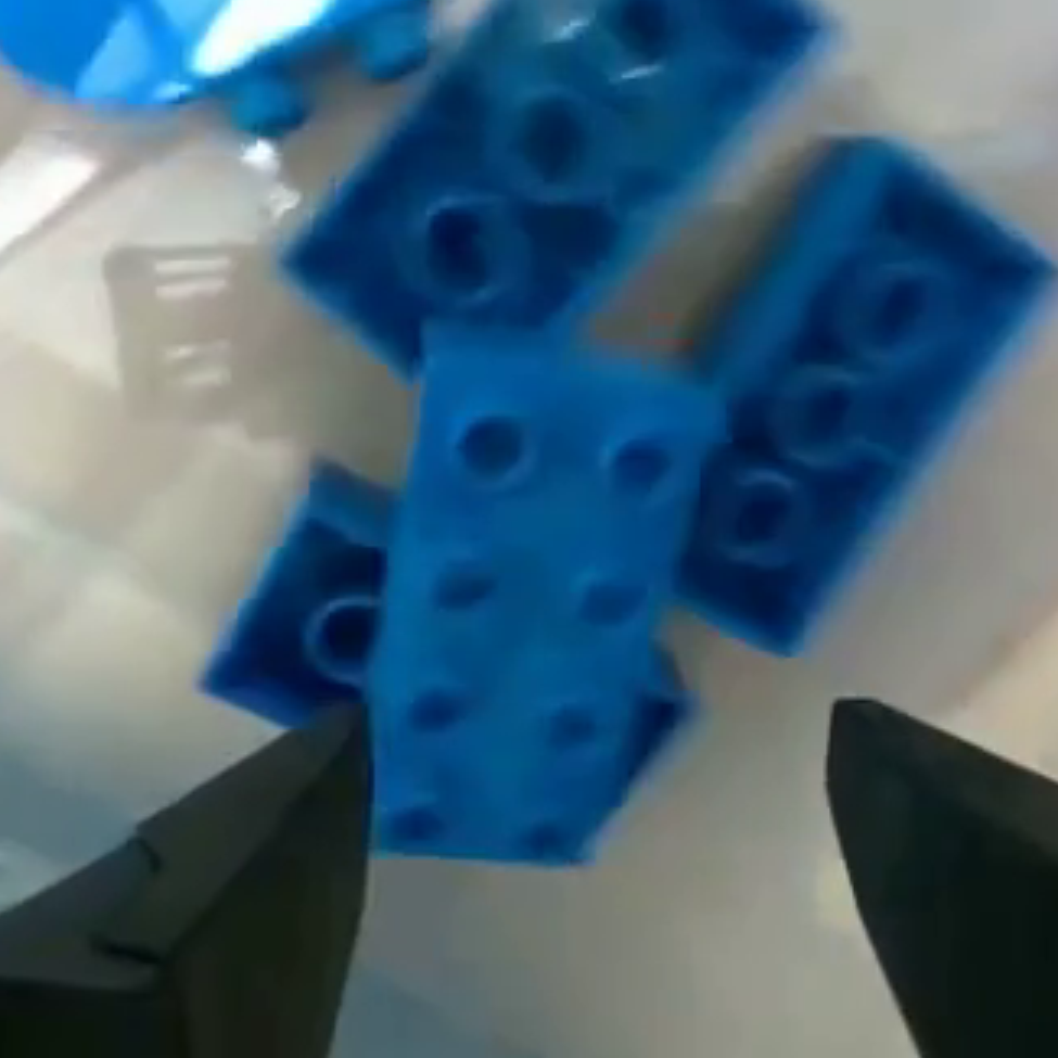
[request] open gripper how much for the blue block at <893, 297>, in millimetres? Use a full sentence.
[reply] The blue block at <893, 297> measures 33 mm across.
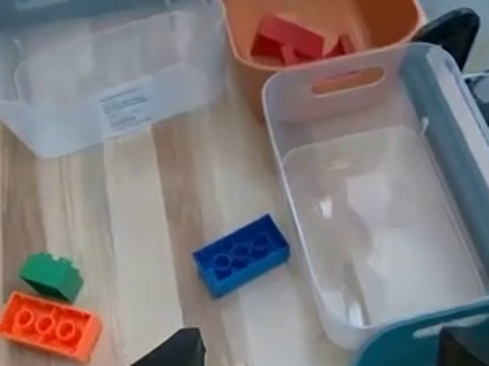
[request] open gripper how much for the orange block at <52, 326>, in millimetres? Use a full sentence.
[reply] The orange block at <52, 326> measures 33 mm across.
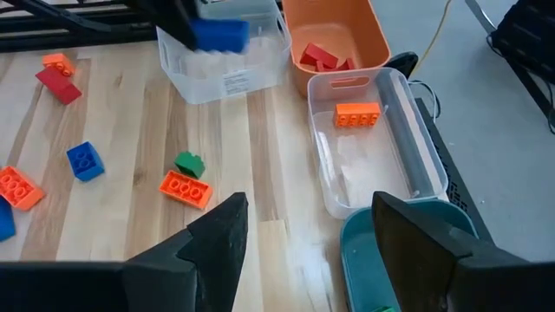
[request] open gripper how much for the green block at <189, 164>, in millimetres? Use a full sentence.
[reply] The green block at <189, 164> measures 41 mm across.
